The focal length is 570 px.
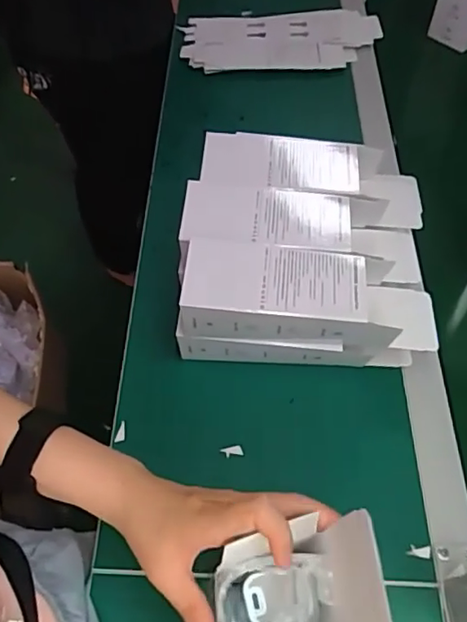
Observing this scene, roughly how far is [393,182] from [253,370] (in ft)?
1.09

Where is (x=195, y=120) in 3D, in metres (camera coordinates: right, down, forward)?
(-0.064, -0.318, 0.914)

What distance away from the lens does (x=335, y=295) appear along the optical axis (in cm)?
49.0

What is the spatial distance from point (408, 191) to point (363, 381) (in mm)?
298

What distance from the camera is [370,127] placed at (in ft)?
2.83

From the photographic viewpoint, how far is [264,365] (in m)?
0.62

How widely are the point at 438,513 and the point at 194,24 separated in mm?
827

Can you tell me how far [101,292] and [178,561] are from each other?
1.56 meters

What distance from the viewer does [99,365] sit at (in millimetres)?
1825

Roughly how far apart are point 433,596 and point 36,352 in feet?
2.48

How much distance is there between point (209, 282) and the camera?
19.82 inches

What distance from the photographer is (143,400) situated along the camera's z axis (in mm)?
583

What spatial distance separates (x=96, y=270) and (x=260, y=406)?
1.37m

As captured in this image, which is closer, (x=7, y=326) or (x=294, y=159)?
(x=294, y=159)

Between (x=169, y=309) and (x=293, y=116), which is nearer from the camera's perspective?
(x=169, y=309)

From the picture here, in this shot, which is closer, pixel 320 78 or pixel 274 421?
pixel 274 421

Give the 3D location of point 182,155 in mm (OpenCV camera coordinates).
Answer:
(-89, -269, 953)

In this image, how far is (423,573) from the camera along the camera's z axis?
0.51 metres

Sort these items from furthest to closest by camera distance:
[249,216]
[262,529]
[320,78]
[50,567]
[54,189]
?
[54,189], [320,78], [249,216], [50,567], [262,529]

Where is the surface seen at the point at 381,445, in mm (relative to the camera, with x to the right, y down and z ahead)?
(141, 128, 556)

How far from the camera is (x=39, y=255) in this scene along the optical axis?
73.14 inches

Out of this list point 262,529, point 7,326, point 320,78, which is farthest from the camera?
point 7,326

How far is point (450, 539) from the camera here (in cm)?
52.1
